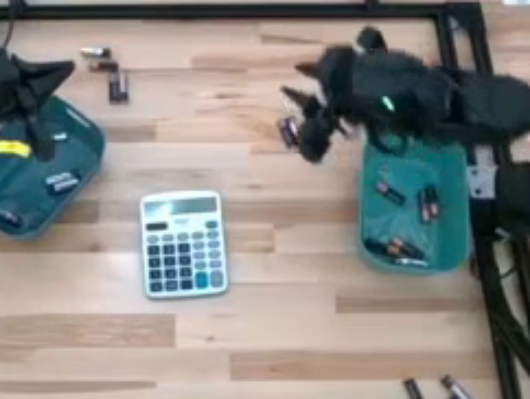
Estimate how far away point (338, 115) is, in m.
0.85
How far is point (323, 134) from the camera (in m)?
0.82
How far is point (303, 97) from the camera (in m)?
0.87
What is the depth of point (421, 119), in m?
0.75
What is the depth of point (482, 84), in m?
0.74
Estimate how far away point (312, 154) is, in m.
0.82
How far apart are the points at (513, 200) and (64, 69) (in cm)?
59.7
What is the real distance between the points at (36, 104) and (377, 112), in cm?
39.7
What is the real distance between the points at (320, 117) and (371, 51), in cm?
10.1
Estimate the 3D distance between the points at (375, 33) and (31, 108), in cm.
42.5
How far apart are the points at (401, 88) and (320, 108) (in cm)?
15.9
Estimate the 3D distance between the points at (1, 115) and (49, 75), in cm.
7.7
